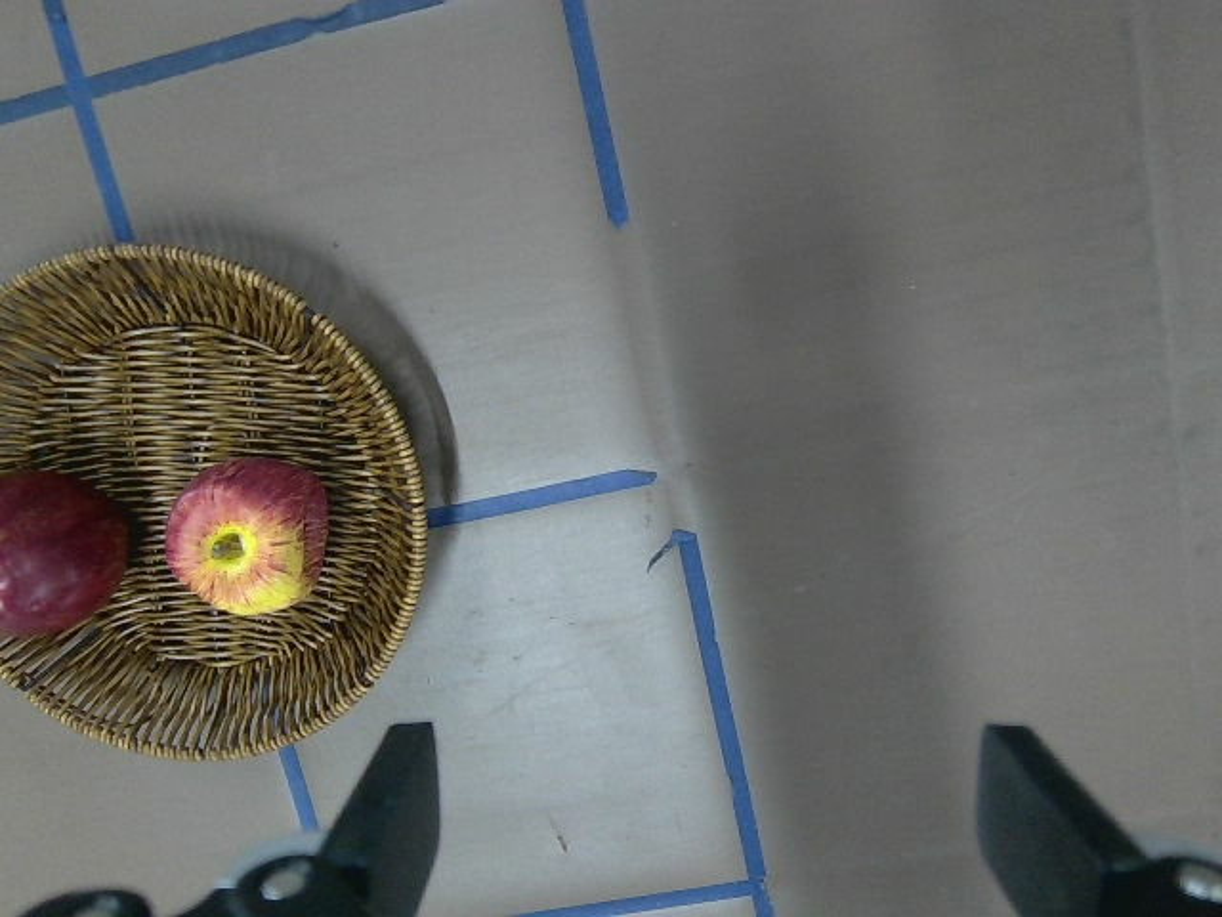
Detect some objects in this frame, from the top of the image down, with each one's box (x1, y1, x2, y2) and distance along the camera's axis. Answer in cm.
brown wicker basket: [0, 245, 426, 760]; 44.1 cm
red apple: [166, 457, 328, 615]; 39.2 cm
red apple: [0, 470, 128, 636]; 40.6 cm

